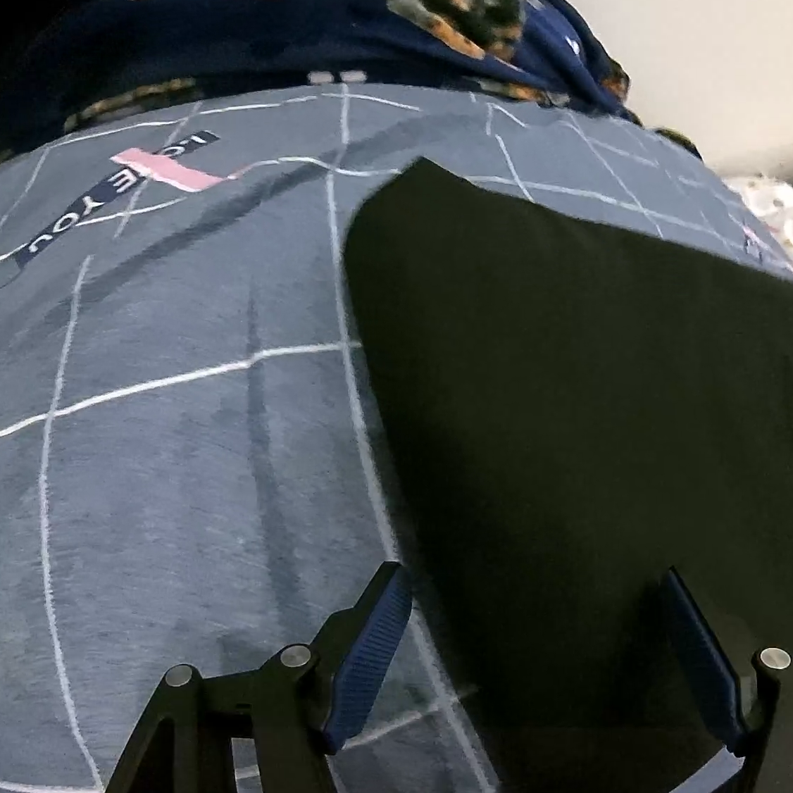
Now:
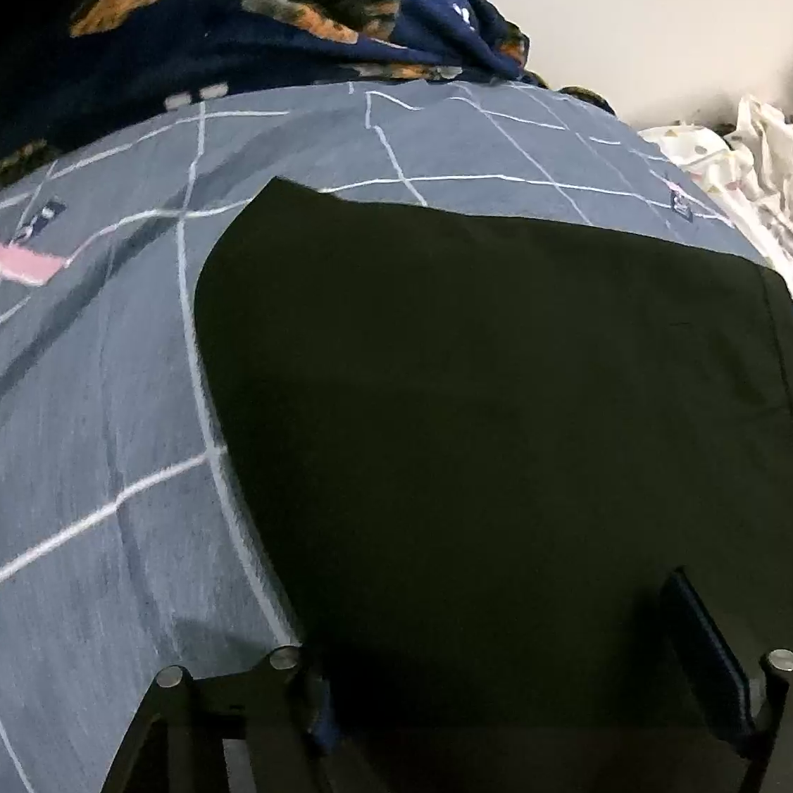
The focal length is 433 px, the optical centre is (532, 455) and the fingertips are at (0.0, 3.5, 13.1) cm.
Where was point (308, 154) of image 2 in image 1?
[438, 146]
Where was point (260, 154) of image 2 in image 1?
[400, 138]
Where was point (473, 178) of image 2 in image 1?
[575, 193]
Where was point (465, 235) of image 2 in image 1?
[566, 233]
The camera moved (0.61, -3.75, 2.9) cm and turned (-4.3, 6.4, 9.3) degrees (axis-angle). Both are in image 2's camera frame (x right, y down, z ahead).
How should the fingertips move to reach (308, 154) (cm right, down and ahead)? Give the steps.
Same point in image 1: (438, 146)
Lens distortion: too large to triangulate
Estimated depth: about 17.0 cm
Right of the camera: about -12.2 cm
Down from the camera: about -16.4 cm
Offset = (right, down, depth) - fingertips = (-12.2, -16.4, 17.0) - (0.0, 3.5, 13.1) = (-12.2, -19.9, 3.9) cm
Is that point where the fingertips would close? no
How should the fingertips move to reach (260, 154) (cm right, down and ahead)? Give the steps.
Same point in image 1: (400, 138)
Lens distortion: too large to triangulate
Estimated depth: about 15.4 cm
Right of the camera: about -14.5 cm
Down from the camera: about -16.0 cm
Offset = (right, down, depth) - fingertips = (-14.5, -16.0, 15.4) - (0.0, 3.5, 13.1) = (-14.5, -19.5, 2.3) cm
Is that point where the fingertips would close? no
